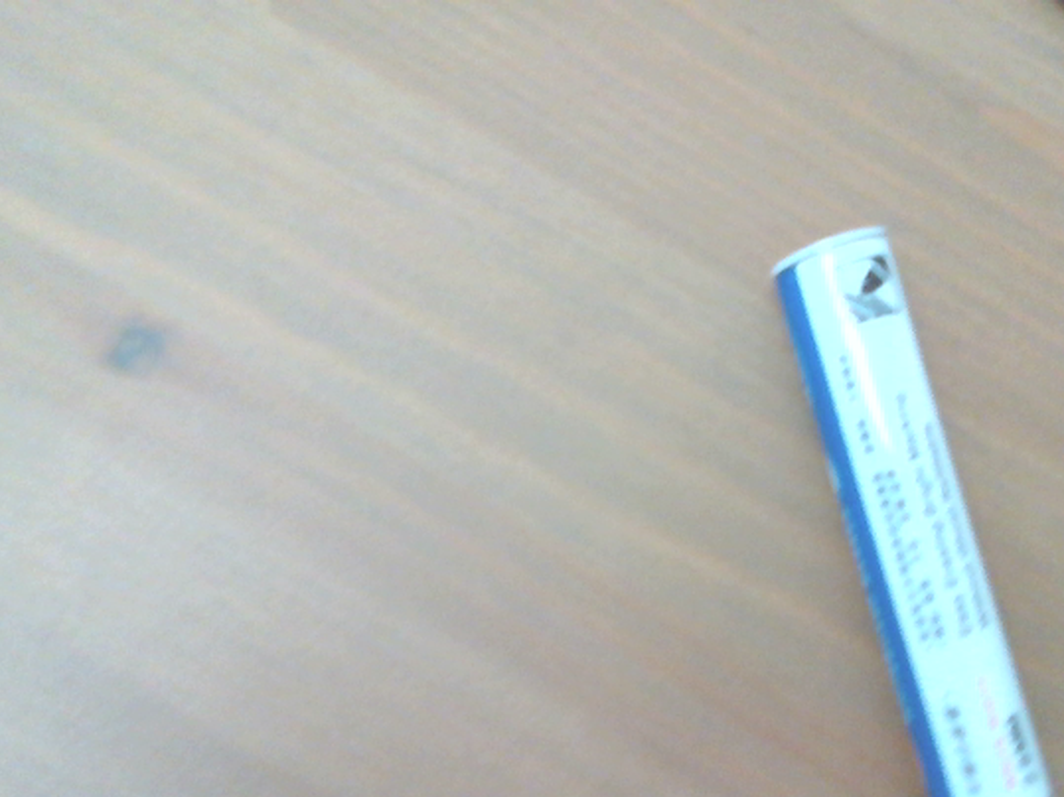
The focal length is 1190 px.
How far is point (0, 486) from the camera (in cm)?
18.5
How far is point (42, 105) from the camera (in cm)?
19.2
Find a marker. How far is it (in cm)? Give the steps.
Position in the image: (922, 634)
Opposite edges: (873, 617), (987, 583)
Apparent size = √((987 − 873)² + (617 − 583)²) = 119 px
True size ≈ 1.6 cm
Distance from the camera = focal length × true size ÷ apparent size = 1190 × 1.6 ÷ 119 = 16.0 cm
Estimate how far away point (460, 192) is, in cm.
19.4
